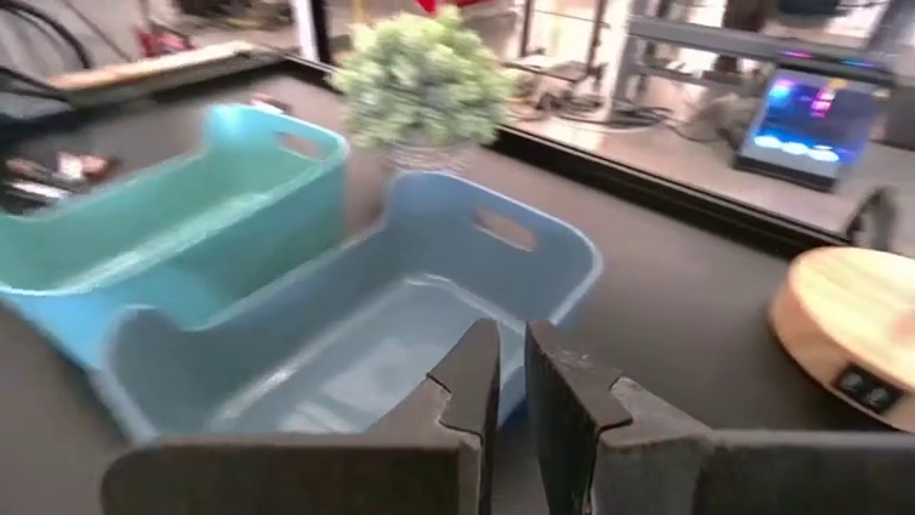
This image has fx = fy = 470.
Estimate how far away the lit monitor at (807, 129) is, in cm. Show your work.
Real span: about 46.8 cm
Endpoints: (793, 182), (823, 75)
Span in the image = sqrt((823 - 793)^2 + (182 - 75)^2) = 111 px
Distance from the camera = focal length * real span / span in the image = 470 * 46.8 / 111 = 198.2 cm
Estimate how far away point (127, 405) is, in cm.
15.9
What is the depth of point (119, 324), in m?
0.186
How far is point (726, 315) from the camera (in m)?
0.314
